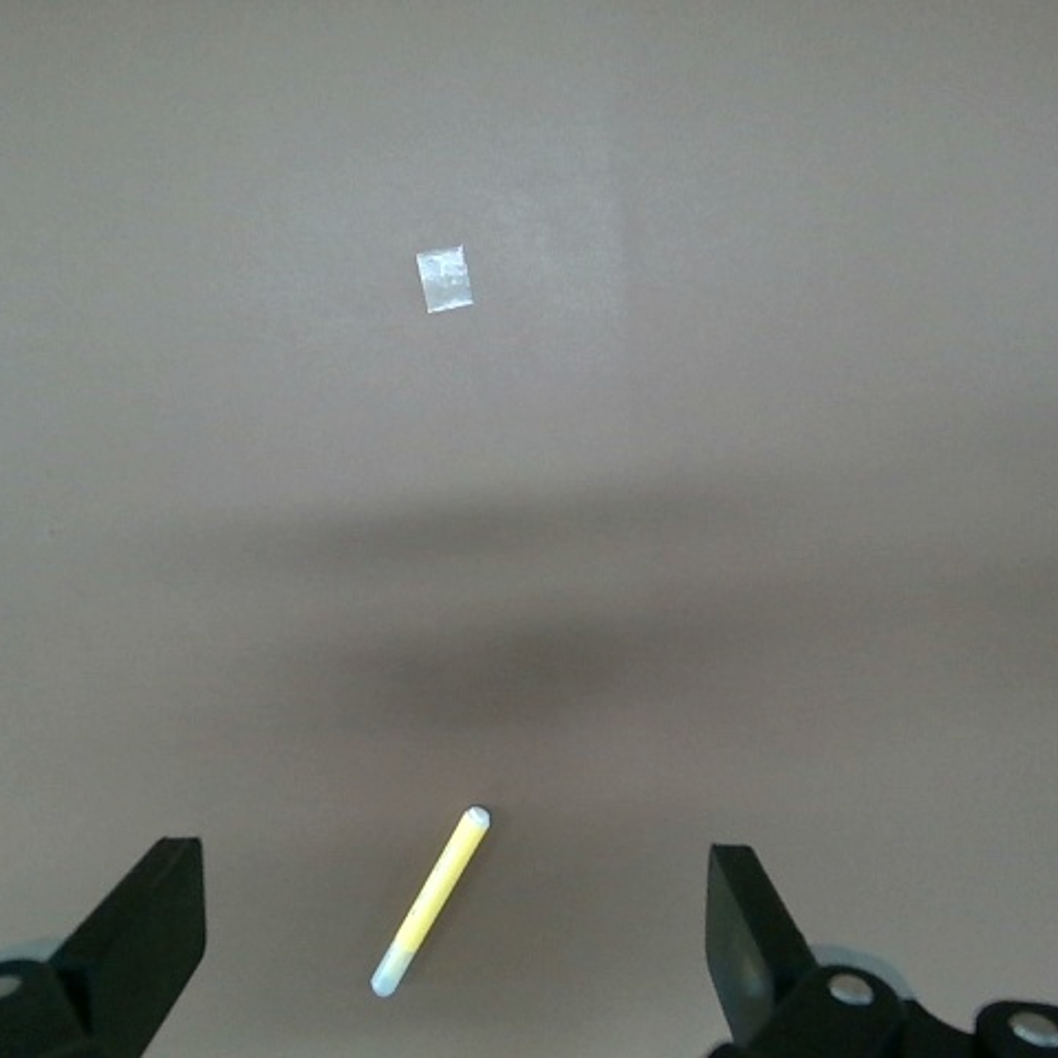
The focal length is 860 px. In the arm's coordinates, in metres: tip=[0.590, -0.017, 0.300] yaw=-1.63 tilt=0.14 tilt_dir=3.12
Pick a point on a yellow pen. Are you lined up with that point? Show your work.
Yellow pen: pixel (435, 900)
Where the gripper would land: (489, 529)
Gap right in the image ≈ -0.039 m
Gap up in the image ≈ -0.227 m
Image right, in the arm's axes = (cos(yaw), sin(yaw)) = (cos(-1.63), sin(-1.63)) = (-0.059, -0.998)
Image up, in the arm's axes = (-sin(yaw), cos(yaw)) = (0.998, -0.059)
Move = gap right × image right + gap up × image up = -0.039 × (-0.059, -0.998) + (-0.227) × (0.998, -0.059) = (-0.224, 0.052) m
New position = tip + move = (0.590, -0.017) + (-0.224, 0.052) = (0.366, 0.035) m
Length of the move = √((-0.224)² + 0.052²) = 0.230 m
Lined up (within 0.02 m)? 0.230 ≥ 0.02, so no
